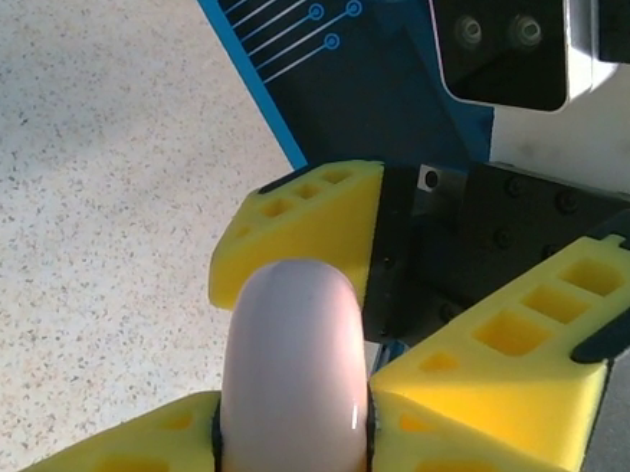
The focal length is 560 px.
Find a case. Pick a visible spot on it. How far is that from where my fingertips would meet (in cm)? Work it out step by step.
Where the fingertips would meet: at (295, 426), depth ≈ 9.3 cm
Case: at (291, 395), depth ≈ 7.0 cm
Ahead = object depth - fingertip depth = 7.0 - 9.3 = -2.3 cm
Right of the fingertips ≈ -0.1 cm
Down from the fingertips ≈ -1.2 cm
Total distance = √(ahead² + right² + down²) = √((-2.3)² + (-0.1)² + (-1.2)²) = 2.6 cm
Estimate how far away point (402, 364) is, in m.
0.098
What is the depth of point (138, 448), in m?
0.073
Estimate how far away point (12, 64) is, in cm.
33.9
